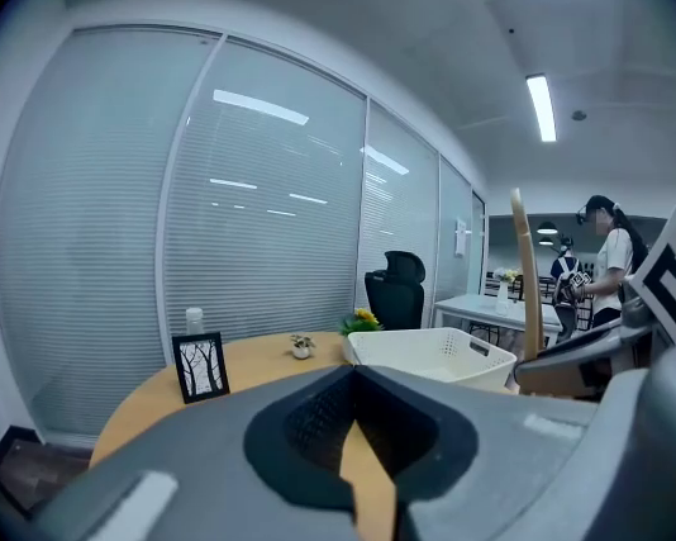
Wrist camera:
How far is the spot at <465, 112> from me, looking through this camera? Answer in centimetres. 199.0 centimetres.
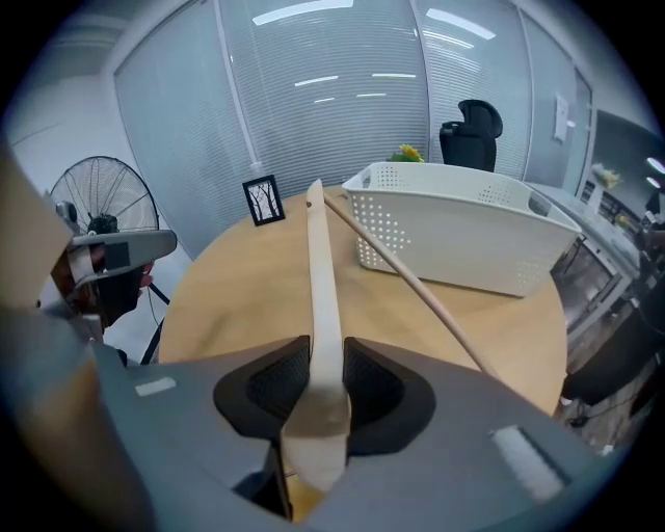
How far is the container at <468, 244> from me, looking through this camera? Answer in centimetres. 15.7 centimetres.
